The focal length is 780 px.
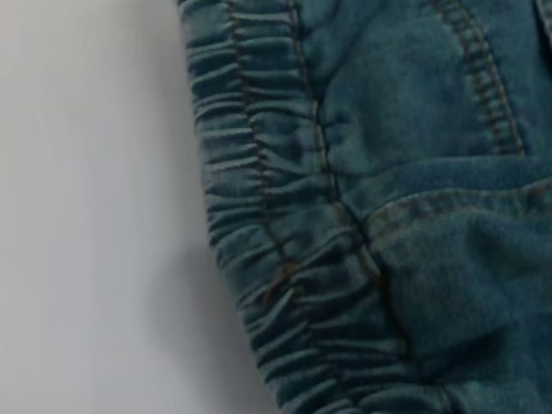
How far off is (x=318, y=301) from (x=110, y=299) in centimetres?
7.1

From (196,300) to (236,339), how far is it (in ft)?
0.06

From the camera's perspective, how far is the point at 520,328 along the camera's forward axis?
23.1 cm

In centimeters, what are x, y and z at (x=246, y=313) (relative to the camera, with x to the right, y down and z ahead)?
(-0.9, 3.3, 23.9)

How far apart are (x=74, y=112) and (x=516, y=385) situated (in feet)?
0.58

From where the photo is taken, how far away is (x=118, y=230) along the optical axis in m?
0.27

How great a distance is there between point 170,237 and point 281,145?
49 mm

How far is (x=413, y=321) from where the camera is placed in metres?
0.23

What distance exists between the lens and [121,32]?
0.988ft

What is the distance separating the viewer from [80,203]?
0.886 feet

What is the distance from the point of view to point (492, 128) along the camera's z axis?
25.8 centimetres

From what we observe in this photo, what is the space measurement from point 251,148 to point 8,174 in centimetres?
8.8

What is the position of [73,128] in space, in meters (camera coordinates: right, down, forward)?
(-0.073, -0.028, 0.283)

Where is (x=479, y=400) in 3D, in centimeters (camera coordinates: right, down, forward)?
(5.7, 5.5, 22.2)

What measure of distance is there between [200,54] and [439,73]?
3.25 inches

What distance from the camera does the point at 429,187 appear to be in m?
0.24

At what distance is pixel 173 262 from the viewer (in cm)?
26.2

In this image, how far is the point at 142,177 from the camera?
275mm
